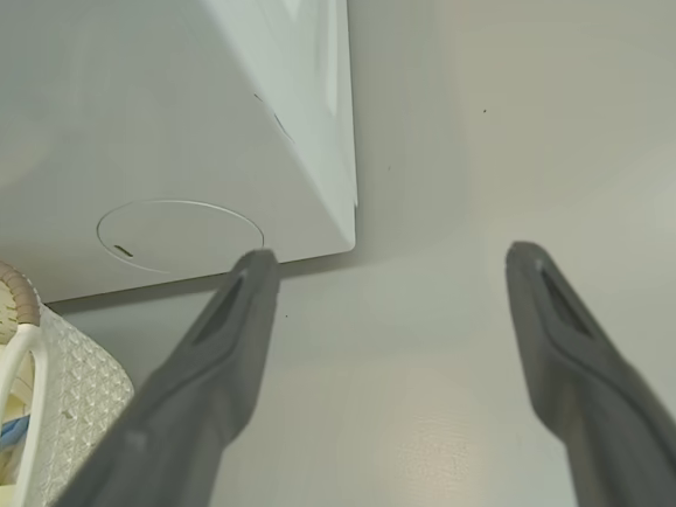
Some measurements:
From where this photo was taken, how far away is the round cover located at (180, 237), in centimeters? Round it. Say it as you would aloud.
thirty-nine centimetres
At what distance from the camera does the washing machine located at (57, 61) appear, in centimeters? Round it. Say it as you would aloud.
twenty-five centimetres
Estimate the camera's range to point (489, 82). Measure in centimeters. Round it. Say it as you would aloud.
forty-eight centimetres
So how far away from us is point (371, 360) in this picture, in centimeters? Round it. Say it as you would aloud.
forty-one centimetres
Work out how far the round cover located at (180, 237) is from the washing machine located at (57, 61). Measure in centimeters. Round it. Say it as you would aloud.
sixteen centimetres
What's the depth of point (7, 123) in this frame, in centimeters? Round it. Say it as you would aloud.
twenty-eight centimetres
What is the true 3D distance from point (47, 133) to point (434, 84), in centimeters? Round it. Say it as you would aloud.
thirty-two centimetres
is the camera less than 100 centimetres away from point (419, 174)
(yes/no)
yes
